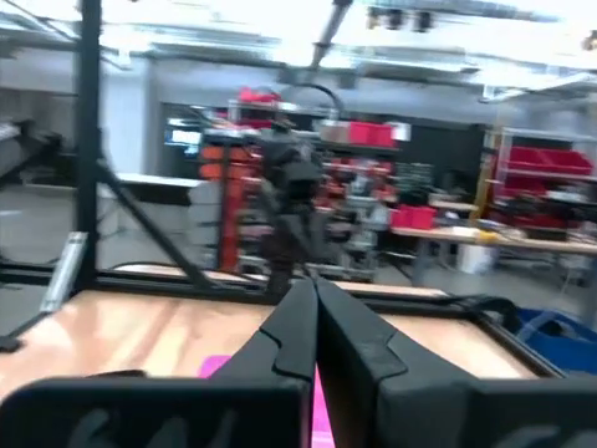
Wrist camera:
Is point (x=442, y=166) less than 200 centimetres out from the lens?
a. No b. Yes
a. No
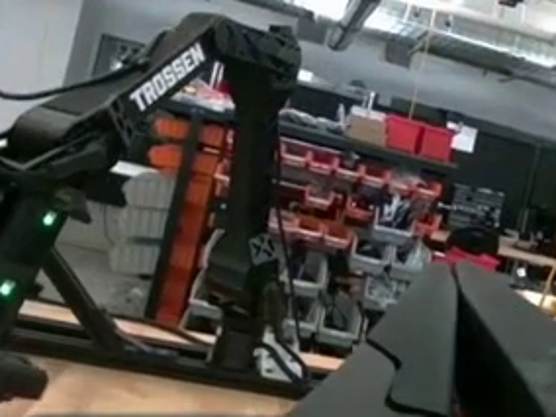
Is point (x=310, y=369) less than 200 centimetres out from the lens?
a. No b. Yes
b. Yes
